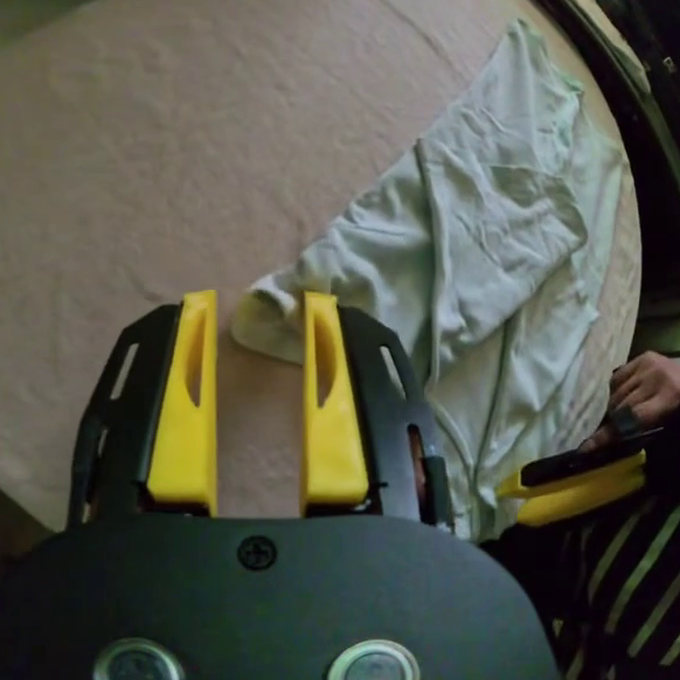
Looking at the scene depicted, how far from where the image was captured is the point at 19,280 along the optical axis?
125mm

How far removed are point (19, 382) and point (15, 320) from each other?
0.121ft

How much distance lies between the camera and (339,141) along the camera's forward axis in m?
0.199

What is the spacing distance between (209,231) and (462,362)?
192mm

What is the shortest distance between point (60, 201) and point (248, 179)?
4.63 inches

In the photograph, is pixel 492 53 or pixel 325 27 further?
pixel 492 53

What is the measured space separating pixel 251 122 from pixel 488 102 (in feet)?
0.780

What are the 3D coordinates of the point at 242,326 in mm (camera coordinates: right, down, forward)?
(-53, -7, 174)

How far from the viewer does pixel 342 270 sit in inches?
7.42

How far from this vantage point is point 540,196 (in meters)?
0.268

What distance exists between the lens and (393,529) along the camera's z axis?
0.056 m

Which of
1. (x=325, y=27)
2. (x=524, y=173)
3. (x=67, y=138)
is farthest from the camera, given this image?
(x=524, y=173)

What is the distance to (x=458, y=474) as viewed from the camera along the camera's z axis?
0.240 m

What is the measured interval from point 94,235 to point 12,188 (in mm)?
72

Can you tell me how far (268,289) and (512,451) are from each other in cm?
23.3

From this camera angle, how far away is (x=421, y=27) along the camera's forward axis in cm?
23.4

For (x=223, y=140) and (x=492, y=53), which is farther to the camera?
(x=492, y=53)

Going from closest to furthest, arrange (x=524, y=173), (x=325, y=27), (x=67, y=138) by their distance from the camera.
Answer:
(x=67, y=138), (x=325, y=27), (x=524, y=173)

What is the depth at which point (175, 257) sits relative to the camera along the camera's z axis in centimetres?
16.2

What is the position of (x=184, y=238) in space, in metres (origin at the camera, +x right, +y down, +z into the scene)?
(-0.086, -0.056, 0.163)

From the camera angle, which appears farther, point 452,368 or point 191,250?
point 452,368

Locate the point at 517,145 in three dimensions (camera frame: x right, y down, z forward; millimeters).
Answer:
(181, -174, 263)

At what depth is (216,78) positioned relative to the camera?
0.539ft
